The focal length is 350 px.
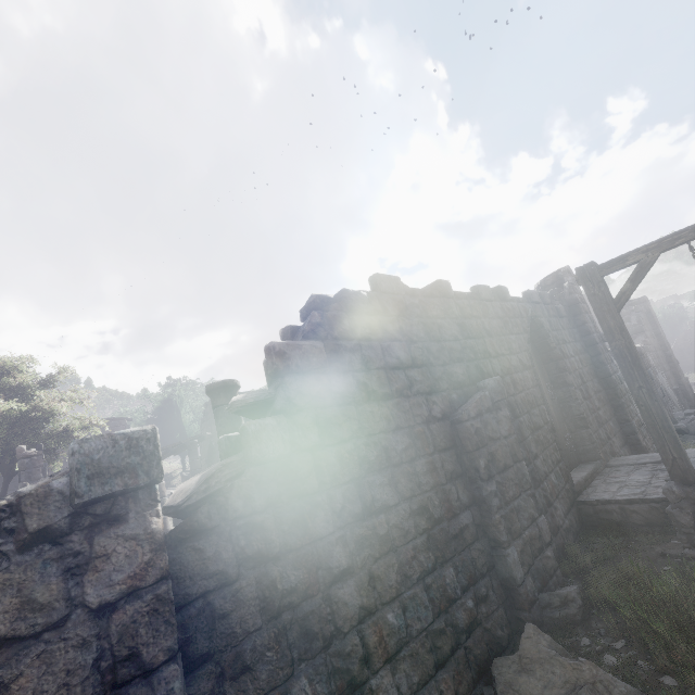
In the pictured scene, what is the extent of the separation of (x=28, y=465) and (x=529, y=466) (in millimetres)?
15560

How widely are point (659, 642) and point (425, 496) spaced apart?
2.73 m

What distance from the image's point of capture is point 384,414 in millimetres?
4477

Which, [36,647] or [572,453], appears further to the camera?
[572,453]

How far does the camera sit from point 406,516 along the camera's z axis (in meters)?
4.12

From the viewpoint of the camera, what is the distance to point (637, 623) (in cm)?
397

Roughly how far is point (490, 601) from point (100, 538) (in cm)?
466

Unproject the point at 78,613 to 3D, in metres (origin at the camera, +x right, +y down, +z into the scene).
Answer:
(-1.50, 1.48, 1.94)

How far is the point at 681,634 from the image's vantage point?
401 centimetres

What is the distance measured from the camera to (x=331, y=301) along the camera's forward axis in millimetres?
4883

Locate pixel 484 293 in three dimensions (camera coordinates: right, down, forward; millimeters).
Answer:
(2922, -1143, 7391)

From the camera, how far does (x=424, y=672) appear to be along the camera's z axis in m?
3.55

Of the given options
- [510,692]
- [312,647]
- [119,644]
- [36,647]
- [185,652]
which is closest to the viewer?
[36,647]

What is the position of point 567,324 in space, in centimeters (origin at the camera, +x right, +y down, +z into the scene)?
(695, -74, 1098)

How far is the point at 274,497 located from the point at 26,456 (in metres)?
13.9

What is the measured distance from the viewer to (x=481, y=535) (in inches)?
191

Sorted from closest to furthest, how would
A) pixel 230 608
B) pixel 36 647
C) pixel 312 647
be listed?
pixel 36 647, pixel 230 608, pixel 312 647

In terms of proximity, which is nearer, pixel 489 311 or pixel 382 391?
pixel 382 391

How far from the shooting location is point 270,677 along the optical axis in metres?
2.69

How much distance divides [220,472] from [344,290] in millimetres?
2803

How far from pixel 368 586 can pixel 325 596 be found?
0.54 m

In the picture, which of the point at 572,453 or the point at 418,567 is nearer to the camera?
the point at 418,567

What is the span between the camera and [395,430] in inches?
177
